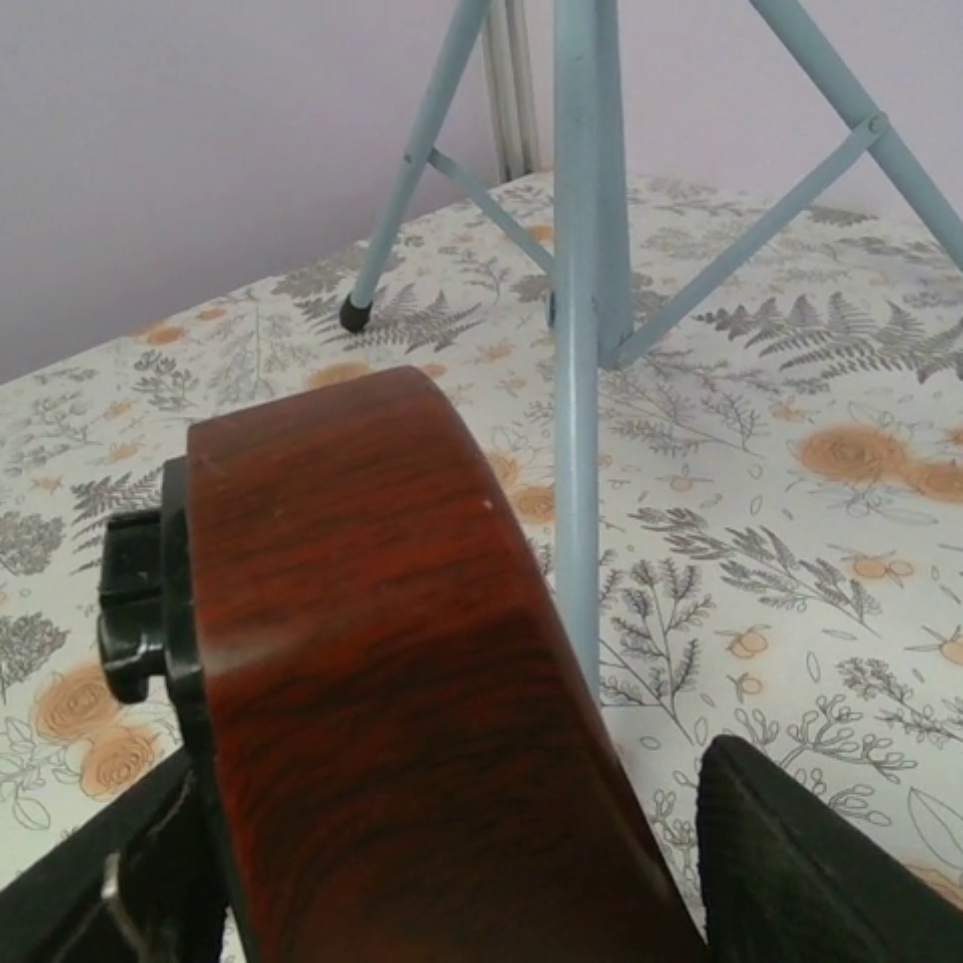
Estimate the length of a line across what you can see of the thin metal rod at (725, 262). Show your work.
Physical span: about 15.2 cm
Edge pixels: (619, 359), (885, 118)
Span in pixels = sqrt((885 - 619)^2 + (359 - 118)^2) = 359 px
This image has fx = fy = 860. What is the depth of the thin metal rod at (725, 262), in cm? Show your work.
Depth = focal length * physical span / span in pixels = 860 * 15.2 / 359 = 36.4 cm
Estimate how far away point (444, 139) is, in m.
0.806
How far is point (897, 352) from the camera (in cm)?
44.9
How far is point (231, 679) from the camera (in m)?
0.066
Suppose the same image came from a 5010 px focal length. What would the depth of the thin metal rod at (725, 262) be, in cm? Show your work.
Depth = focal length * physical span / span in pixels = 5010 * 15.2 / 359 = 212.1 cm
